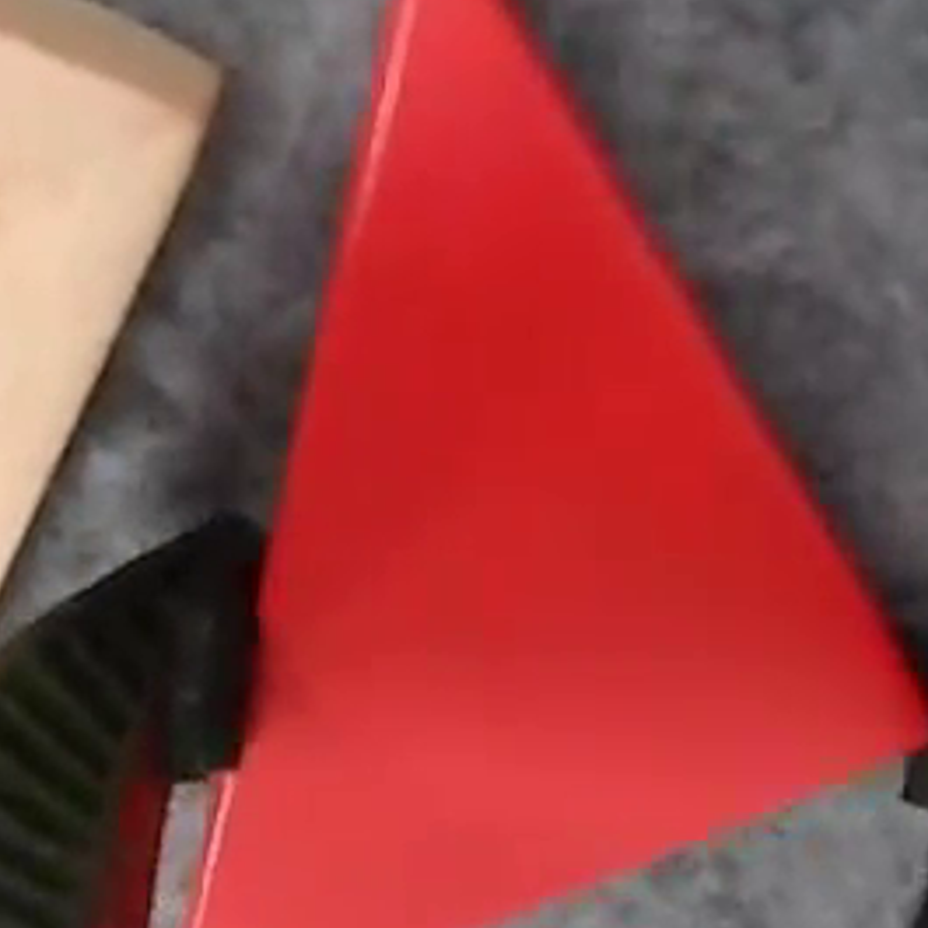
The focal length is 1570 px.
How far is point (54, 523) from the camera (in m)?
0.11
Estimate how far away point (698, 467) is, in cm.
10.3
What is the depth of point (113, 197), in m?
0.09
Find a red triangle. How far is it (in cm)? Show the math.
Location: (576, 635)
Edge pixels: (288, 466), (866, 593)
Apparent span = sqrt((866 - 288)^2 + (593 - 466)^2) = 592 px
Actual span: about 4.0 cm
Depth = focal length * actual span / apparent span = 1570 * 4.0 / 592 = 10.6 cm
